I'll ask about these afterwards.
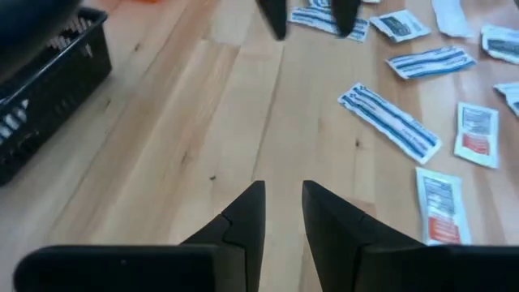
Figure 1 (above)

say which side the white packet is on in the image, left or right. right
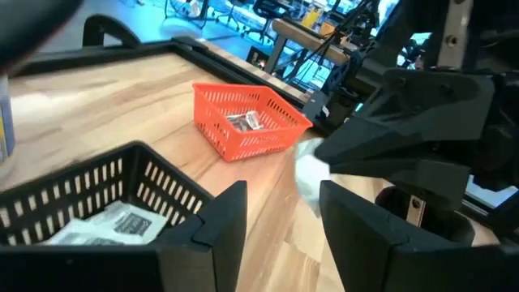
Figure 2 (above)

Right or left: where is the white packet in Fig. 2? left
